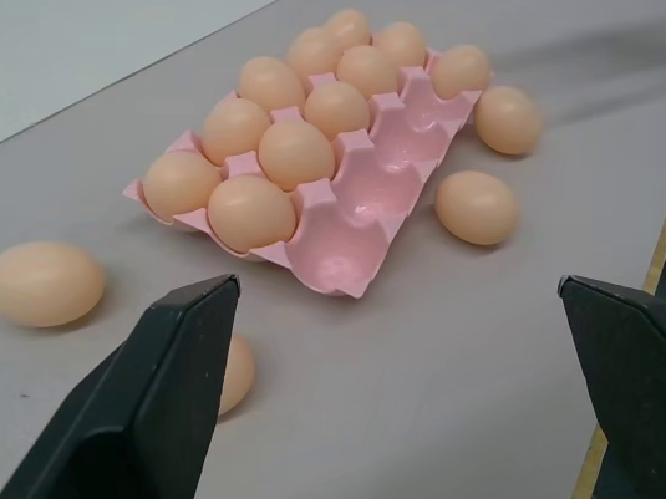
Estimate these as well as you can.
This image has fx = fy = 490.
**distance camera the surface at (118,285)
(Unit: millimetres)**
The camera is 245 millimetres from the surface at (118,285).

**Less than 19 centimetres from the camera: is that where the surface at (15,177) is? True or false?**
false

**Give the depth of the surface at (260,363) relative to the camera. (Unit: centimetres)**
21.9 centimetres or so.

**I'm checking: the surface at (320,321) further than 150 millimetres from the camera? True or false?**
true

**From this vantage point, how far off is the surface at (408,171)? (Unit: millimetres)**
Close to 261 millimetres.

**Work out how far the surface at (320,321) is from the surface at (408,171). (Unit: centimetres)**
The distance is about 9.3 centimetres.

